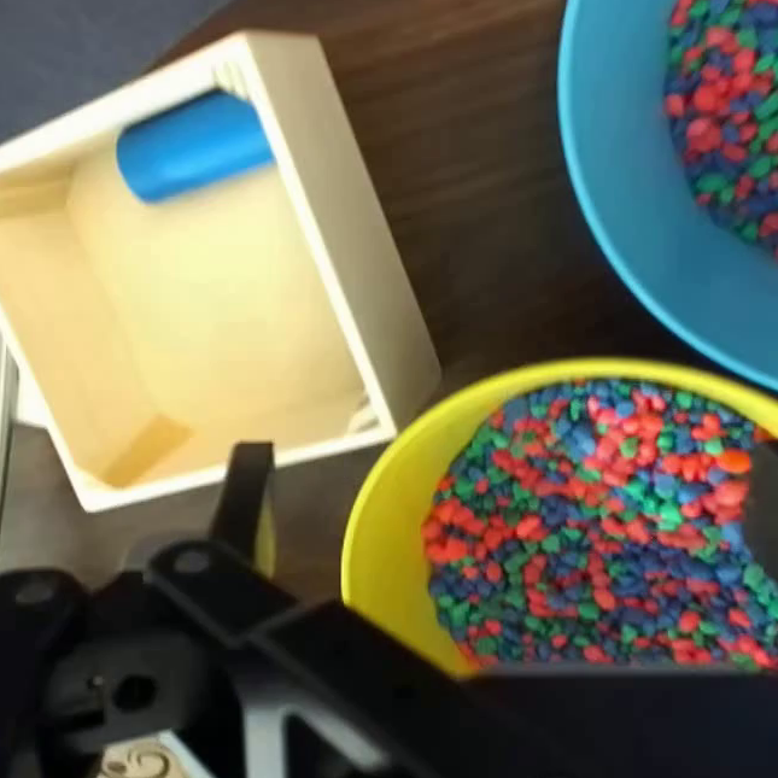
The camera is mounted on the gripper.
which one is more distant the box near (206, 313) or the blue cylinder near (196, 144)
the box
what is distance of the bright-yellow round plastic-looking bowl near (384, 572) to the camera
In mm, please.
315 mm
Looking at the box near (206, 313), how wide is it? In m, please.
0.144 m
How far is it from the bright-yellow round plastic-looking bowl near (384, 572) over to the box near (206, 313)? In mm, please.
125 mm
